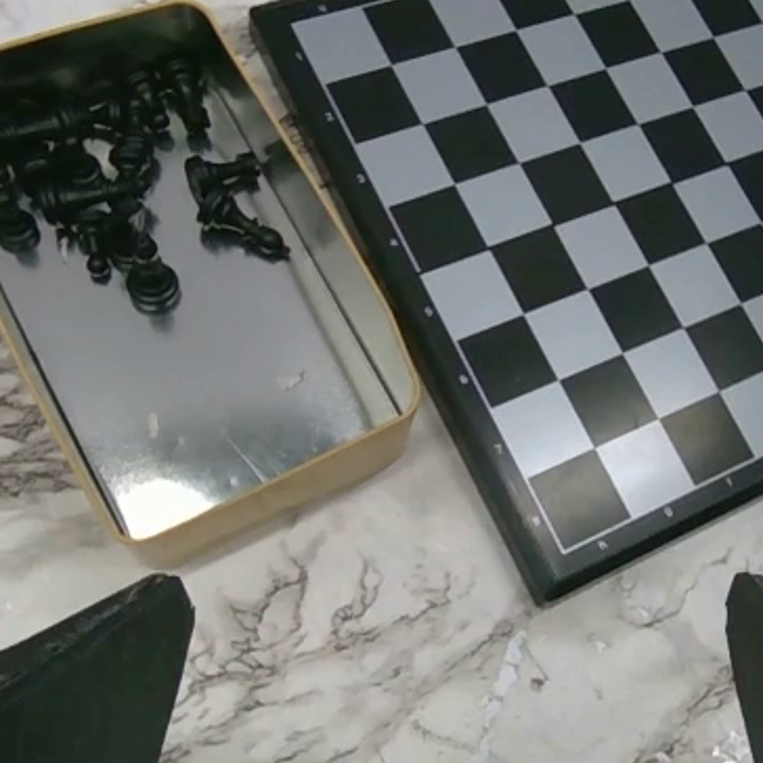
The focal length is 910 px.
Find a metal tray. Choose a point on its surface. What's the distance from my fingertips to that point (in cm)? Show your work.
Where the fingertips would meet: pixel (454, 596), depth ≈ 14.9 cm
Metal tray: pixel (227, 405), depth ≈ 35.3 cm
Forward = object depth - fingertip depth = 35.3 - 14.9 = 20.4 cm
Right of the fingertips ≈ -9.8 cm
Down from the fingertips ≈ -4.8 cm
Straight-line distance = sqrt(forward^2 + right^2 + down^2) = sqrt(20.4^2 + (-9.8)^2 + (-4.8)^2) = 23.1 cm
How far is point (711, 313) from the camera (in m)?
0.395
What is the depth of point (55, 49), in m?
0.342
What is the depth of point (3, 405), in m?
0.338
